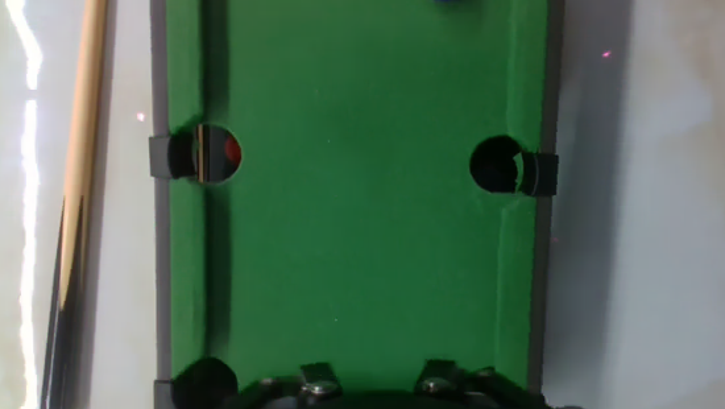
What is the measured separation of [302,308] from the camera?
368mm

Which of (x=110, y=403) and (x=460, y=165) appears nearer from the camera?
(x=460, y=165)

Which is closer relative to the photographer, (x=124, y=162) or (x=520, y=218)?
(x=520, y=218)

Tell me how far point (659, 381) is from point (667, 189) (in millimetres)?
139

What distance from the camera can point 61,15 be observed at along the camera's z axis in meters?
0.41

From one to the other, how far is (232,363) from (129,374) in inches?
4.45

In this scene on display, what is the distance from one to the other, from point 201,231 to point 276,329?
7.5cm

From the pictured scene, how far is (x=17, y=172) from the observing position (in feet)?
1.40

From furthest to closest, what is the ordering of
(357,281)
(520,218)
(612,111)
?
(612,111) > (357,281) > (520,218)

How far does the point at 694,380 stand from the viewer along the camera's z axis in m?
0.42

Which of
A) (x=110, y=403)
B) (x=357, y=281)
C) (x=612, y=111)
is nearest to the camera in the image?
(x=357, y=281)

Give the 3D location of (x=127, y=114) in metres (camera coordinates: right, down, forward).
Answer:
(-0.161, -0.062, 0.417)

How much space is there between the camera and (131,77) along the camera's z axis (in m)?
0.41

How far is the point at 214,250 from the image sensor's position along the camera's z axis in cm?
36.5

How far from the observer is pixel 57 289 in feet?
1.40

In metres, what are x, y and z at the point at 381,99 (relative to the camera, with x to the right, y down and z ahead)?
(0.011, -0.062, 0.352)

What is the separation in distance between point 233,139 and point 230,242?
0.06 meters

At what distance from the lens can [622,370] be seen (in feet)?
1.39

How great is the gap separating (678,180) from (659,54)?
8.7cm

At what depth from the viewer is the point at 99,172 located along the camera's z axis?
0.42 metres

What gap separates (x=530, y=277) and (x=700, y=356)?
0.17 metres

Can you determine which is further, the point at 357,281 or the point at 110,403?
the point at 110,403

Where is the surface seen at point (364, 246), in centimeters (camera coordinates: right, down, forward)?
(0.1, 2.5, 36.3)
